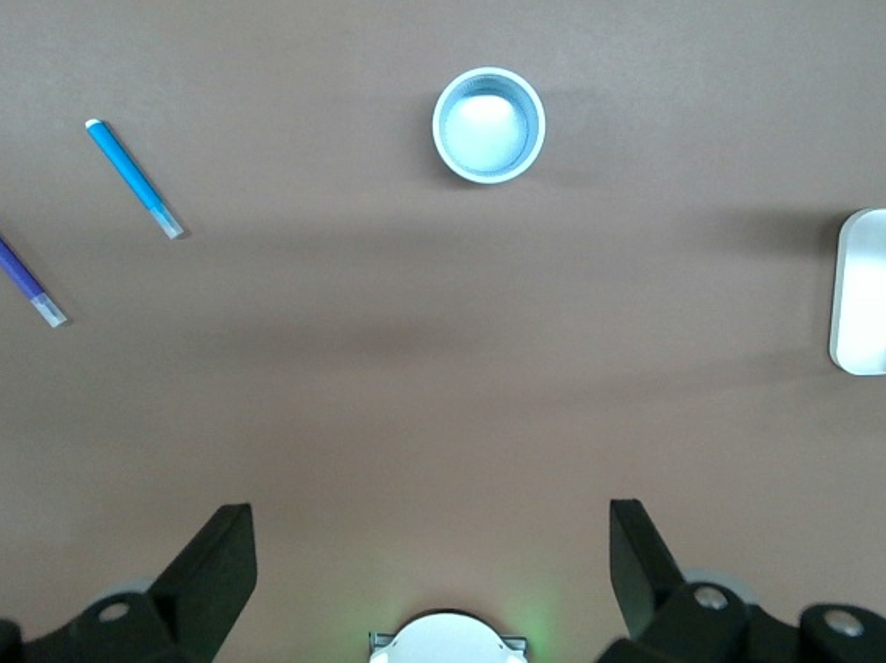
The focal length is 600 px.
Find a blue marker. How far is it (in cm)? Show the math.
Location: (134, 178)
Edges: (91, 120), (180, 237)
Size in the image = √((180 − 91)² + (237 − 120)²) = 147 px
Actual size ≈ 13.2 cm
Depth = focal length × actual size ÷ size in the image = 600 × 13.2 ÷ 147 = 53.9 cm
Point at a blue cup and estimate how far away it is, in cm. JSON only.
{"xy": [488, 126], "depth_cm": 55.4}
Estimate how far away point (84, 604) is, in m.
0.721
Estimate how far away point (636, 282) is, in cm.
59.9
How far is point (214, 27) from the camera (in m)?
0.549
